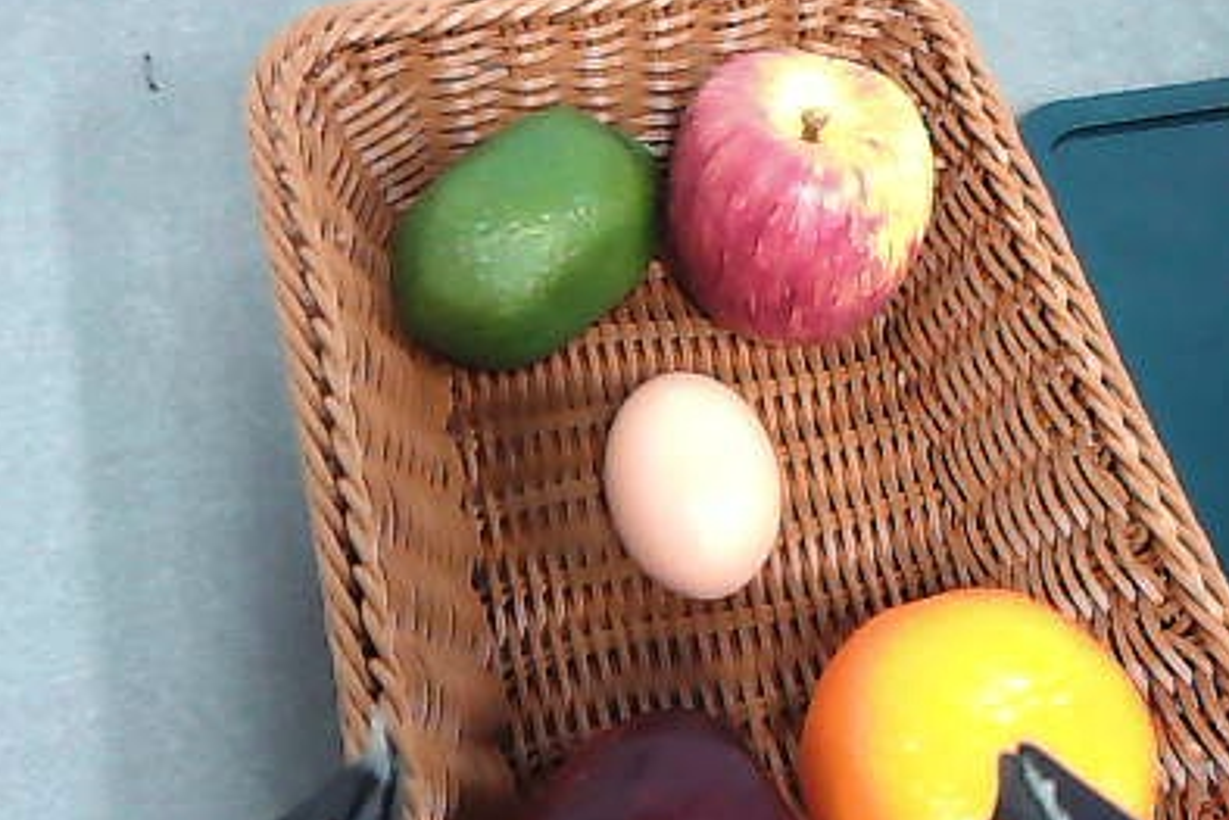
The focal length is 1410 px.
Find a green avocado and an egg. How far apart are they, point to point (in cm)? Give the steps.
Green avocado: at (531, 235), depth ≈ 35.2 cm
Egg: at (690, 463), depth ≈ 34.4 cm
Difference across the image ≈ 6.9 cm
Depth difference = 35.2 − 34.4 = 0.8 cm
Distance = √(difference across the image² + depth difference²) = √(6.9² + 0.8²) = 6.9 cm
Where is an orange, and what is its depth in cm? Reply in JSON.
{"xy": [962, 675], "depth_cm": 30.3}
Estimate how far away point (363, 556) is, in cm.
30.6
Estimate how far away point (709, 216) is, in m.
0.36
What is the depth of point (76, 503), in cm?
37.3
